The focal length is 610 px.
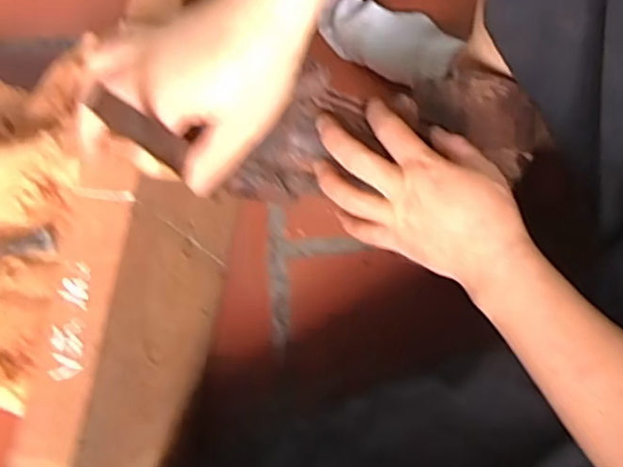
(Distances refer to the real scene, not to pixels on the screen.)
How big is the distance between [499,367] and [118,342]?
25.8 cm

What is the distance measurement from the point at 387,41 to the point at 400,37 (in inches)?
0.56

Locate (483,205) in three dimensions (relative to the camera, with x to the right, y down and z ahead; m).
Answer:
(0.111, -0.018, 0.383)

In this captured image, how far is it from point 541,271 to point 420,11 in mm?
407

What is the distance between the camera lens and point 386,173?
1.299 ft

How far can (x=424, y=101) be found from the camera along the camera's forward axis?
50.4cm

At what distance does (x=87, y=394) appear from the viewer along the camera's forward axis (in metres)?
0.370

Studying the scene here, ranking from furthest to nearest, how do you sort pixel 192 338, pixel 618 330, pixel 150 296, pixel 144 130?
pixel 192 338, pixel 150 296, pixel 618 330, pixel 144 130

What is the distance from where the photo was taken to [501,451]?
1.292ft

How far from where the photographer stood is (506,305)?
0.375 m

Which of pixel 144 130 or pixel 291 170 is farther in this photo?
pixel 291 170

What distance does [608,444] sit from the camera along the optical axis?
1.084ft

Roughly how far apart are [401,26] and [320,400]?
396mm

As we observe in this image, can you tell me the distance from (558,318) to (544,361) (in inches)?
1.11

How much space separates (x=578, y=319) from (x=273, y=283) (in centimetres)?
33.1

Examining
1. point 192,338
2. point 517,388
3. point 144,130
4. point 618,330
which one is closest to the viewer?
point 144,130

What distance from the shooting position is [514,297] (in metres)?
0.370

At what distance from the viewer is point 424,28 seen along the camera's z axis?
63.7 centimetres

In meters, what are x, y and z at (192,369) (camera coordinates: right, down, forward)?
(-0.101, 0.116, 0.533)

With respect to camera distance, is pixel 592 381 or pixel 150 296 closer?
pixel 592 381

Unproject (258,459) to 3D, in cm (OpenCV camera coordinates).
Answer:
(-3.9, 16.9, 46.4)

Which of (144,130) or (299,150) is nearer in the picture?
(144,130)

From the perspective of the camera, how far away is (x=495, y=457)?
394mm
